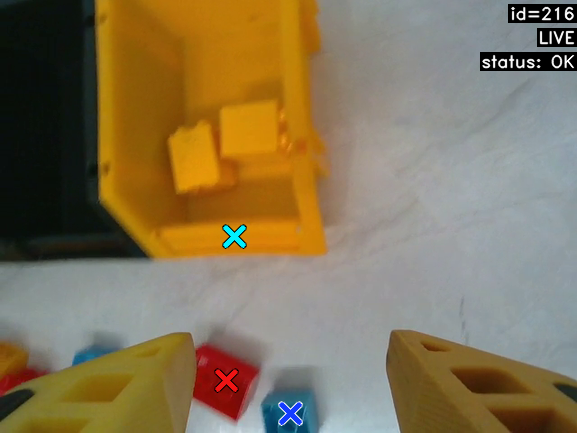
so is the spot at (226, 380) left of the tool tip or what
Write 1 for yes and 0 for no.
1
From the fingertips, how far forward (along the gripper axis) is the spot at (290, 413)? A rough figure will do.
about 3 inches
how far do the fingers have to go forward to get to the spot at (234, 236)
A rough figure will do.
about 5 inches
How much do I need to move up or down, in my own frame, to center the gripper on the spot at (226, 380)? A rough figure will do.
down by 5 inches
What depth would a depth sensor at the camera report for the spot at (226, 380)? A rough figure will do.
about 9 inches
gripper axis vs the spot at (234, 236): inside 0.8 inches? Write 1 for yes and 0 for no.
0
